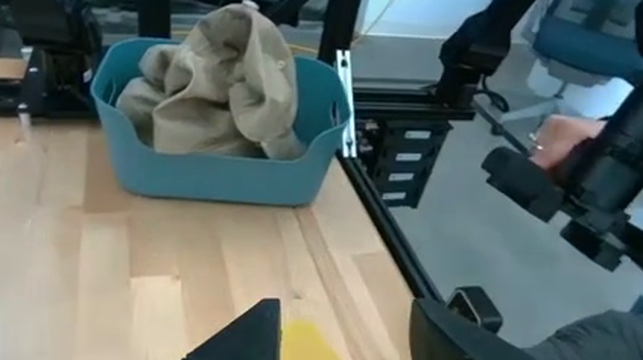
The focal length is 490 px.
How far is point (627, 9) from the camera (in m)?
2.36
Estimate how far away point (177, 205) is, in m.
0.57
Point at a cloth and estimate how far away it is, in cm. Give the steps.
Pixel: (207, 102)
Edges: (131, 82), (295, 82)
Apparent size = 295 - 131 = 164 px
Actual size ≈ 18.6 cm
Depth = focal length × actual size / apparent size = 490 × 18.6 / 164 = 55.6 cm
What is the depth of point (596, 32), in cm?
239.4
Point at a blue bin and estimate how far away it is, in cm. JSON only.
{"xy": [201, 176], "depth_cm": 54.0}
